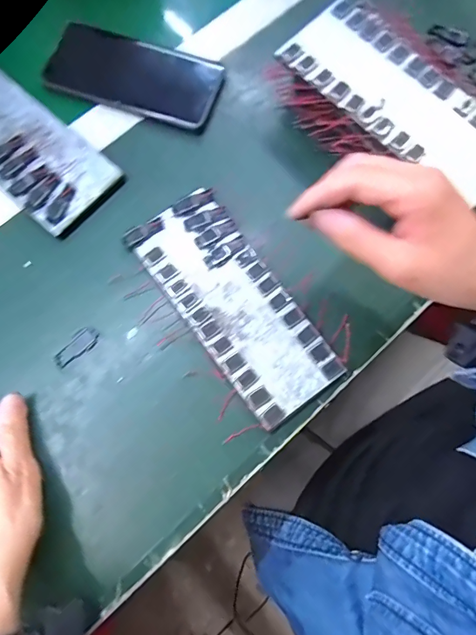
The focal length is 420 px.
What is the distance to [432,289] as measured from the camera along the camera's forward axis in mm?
255

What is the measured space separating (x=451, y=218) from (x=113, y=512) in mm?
308

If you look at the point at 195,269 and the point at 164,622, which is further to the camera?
the point at 164,622

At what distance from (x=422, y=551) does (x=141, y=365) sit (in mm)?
232

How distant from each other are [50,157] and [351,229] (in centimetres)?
28.1

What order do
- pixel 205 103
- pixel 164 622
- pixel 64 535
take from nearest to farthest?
pixel 64 535
pixel 205 103
pixel 164 622

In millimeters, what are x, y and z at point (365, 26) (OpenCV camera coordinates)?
(105, -239, 349)

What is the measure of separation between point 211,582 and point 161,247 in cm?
87.6

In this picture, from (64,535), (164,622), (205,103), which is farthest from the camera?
(164,622)

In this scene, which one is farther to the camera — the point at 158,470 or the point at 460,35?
the point at 460,35

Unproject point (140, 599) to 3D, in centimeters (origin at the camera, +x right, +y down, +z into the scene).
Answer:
(-21.1, 60.6, 91.0)

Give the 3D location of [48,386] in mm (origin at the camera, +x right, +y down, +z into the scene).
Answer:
(-154, 56, 344)

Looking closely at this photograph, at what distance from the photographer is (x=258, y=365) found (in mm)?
341

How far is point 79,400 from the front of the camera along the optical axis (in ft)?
1.12

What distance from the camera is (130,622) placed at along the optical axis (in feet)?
2.92

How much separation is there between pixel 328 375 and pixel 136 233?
0.20 metres

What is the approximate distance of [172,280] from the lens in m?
0.35

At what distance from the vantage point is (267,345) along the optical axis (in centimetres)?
34.5

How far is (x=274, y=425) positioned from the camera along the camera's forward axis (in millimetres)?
330

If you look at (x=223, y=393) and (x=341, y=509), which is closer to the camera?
(x=223, y=393)

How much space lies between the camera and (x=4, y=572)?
25.8cm

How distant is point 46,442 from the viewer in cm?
33.1

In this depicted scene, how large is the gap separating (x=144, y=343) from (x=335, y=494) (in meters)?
0.25
